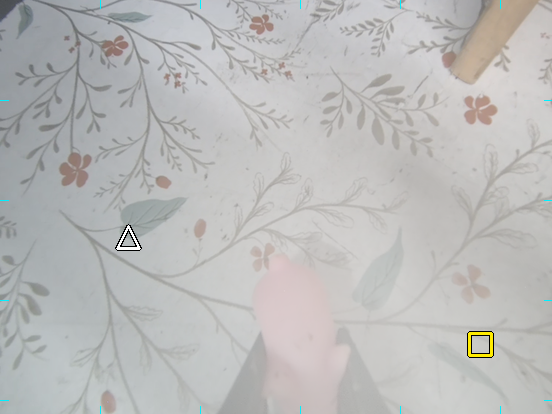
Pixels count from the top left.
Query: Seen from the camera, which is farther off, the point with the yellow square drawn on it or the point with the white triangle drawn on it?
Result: The point with the white triangle drawn on it.
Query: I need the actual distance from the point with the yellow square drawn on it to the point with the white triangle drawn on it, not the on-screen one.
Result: 15.6 cm.
